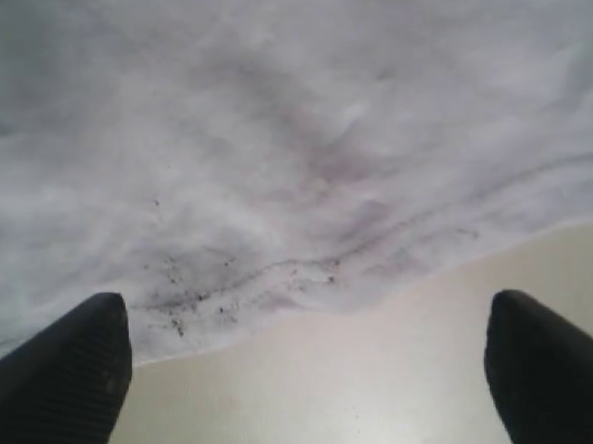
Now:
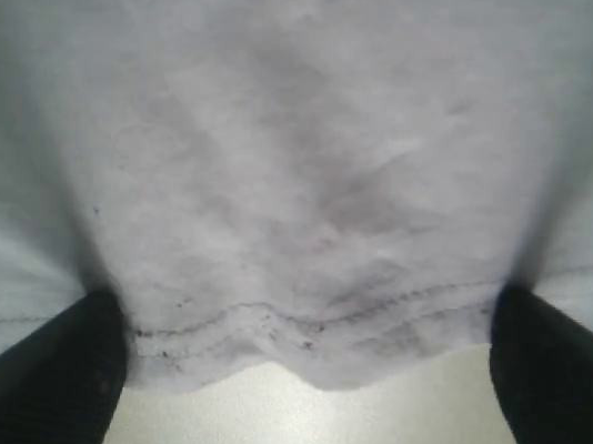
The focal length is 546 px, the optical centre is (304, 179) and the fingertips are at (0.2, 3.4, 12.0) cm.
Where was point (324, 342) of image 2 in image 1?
[342, 273]
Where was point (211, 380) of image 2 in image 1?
[261, 330]
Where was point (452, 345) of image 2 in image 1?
[442, 262]
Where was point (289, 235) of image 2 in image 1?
[294, 197]
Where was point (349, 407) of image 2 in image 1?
[373, 322]
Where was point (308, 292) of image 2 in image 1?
[320, 236]
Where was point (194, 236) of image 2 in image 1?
[226, 213]
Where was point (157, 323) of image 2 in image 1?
[212, 283]
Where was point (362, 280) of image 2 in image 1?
[359, 219]
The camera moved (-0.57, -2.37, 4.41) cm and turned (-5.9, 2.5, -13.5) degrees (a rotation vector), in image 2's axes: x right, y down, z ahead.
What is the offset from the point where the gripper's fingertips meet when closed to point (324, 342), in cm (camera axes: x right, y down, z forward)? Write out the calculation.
Same point in image 1: (342, 273)
Lens distortion: small
With the camera's turn undone = (342, 273) rotated by (5.9, -2.5, 13.5) degrees = (302, 220)
Parallax in y = 220 - 342 = -122 px
Pixels from centre = 220 - 179 = 41 px
Depth = (focal length × move down - pixels from centre × move ahead) / parallax = (546 × (-2.37) - 41 × 4.41) / (-122) = (-1294.02 - 180.81) / (-122) = -1474.83 / (-122) = 12.1 cm
Right of the camera = (x - centre x) × depth / focal length = (324 - 304) × 12.1 / 546 = 0.4 cm
Down from the camera = (y - centre y) × depth / focal length = (342 - 179) × 12.1 / 546 = 3.6 cm
From the fingertips = (right, down, depth) - fingertips = (0.4, 3.6, 12.1) - (0.2, 3.4, 12.0) = (0.2, 0.2, 0.1) cm
Is that point where the fingertips would close? yes
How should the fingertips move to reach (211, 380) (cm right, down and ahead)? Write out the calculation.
Same point in image 1: (261, 330)
Lens distortion: small
With the camera's turn undone = (261, 330) rotated by (5.9, -2.5, 13.5) degrees = (211, 255)
Parallax in y = 255 - 380 = -125 px
Pixels from centre = 255 - 179 = 76 px
Depth = (focal length × move down - pixels from centre × move ahead) / parallax = (546 × (-2.37) - 76 × 4.41) / (-125) = (-1294.02 - 335.16) / (-125) = -1629.18 / (-125) = 13.0 cm
Right of the camera = (x - centre x) × depth / focal length = (211 - 304) × 13.0 / 546 = -2.2 cm
Down from the camera = (y - centre y) × depth / focal length = (380 - 179) × 13.0 / 546 = 4.8 cm
From the fingertips = (right, down, depth) - fingertips = (-2.2, 4.8, 13.0) - (0.2, 3.4, 12.0) = (-2.4, 1.4, 1.0) cm
Is that point where the fingertips would close? maybe
